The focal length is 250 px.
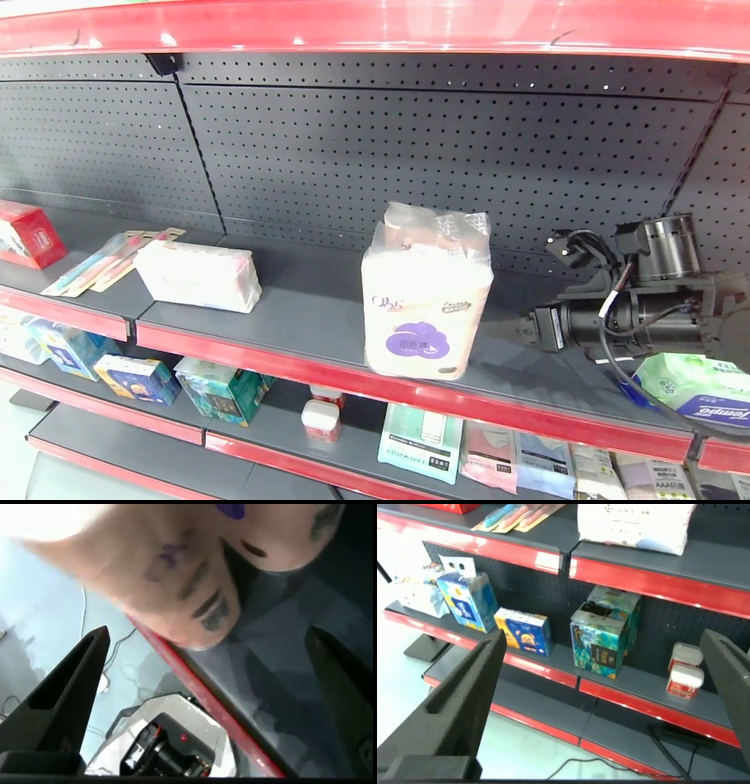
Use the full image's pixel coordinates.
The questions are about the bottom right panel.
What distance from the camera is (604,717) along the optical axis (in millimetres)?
1005

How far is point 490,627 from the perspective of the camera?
86.6 cm

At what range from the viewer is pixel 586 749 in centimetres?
99.1

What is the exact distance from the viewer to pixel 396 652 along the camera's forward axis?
1.460 m

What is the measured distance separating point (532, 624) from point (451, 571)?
1.055 ft

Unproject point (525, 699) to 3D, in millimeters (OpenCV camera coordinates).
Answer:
(-150, 227, 1059)

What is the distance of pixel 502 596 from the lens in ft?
3.232

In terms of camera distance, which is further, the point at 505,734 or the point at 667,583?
the point at 505,734

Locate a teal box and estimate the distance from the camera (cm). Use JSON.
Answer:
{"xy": [604, 632], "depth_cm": 60.6}

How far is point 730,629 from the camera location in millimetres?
695

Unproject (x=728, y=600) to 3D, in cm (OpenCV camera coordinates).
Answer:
(25.7, -6.8, 37.8)

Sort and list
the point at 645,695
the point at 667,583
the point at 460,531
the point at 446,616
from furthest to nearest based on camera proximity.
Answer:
1. the point at 446,616
2. the point at 645,695
3. the point at 460,531
4. the point at 667,583

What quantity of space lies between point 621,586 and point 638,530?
0.099 m

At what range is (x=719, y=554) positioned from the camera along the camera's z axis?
433 mm

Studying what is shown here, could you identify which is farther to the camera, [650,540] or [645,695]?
[645,695]

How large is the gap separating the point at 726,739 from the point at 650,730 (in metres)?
0.368

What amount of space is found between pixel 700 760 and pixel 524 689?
73.0 centimetres

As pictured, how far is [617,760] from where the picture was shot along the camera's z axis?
93.7 cm
